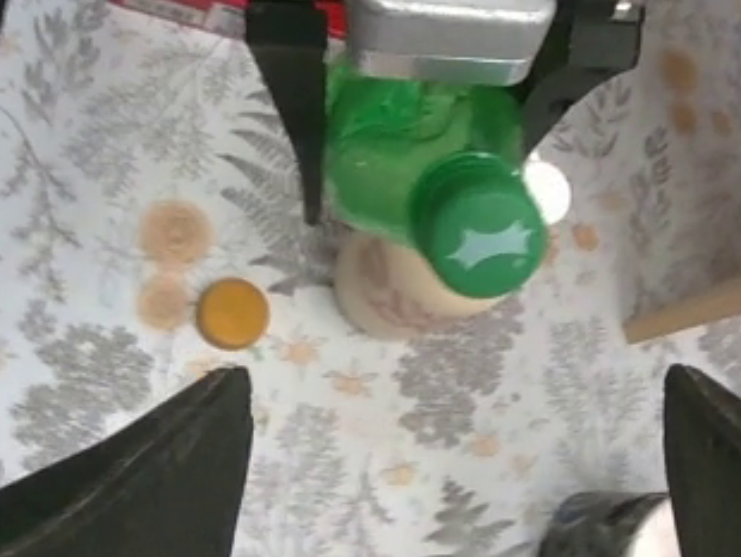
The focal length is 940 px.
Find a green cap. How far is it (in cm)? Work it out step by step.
Pixel: (476, 223)
Edge pixels: (444, 160), (510, 293)
Apparent size = √((510 - 444)² + (293 - 160)²) = 148 px
Actual size ≈ 3.6 cm
Distance from the camera = focal length · actual size / apparent size = 940 · 3.6 / 148 = 22.9 cm
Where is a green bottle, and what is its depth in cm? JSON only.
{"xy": [386, 132], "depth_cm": 27.6}
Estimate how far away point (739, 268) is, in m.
0.71
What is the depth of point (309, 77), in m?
0.27
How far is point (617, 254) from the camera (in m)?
0.67
